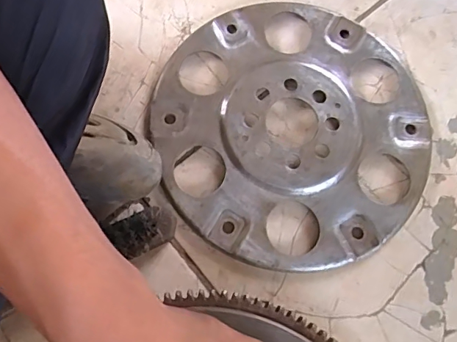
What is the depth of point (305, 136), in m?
0.435
